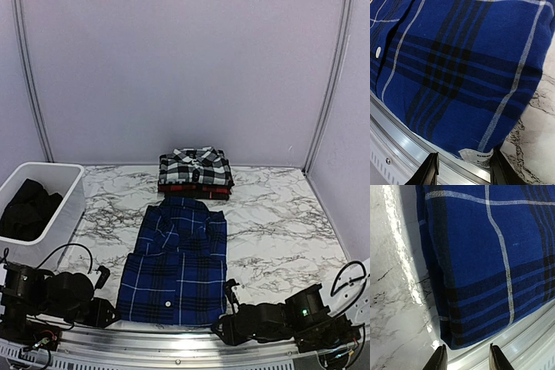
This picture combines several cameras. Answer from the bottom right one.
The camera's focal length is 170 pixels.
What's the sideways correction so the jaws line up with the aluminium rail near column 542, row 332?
Roughly 9.1cm to the right.

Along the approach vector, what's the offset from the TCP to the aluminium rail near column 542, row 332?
6.6cm forward.

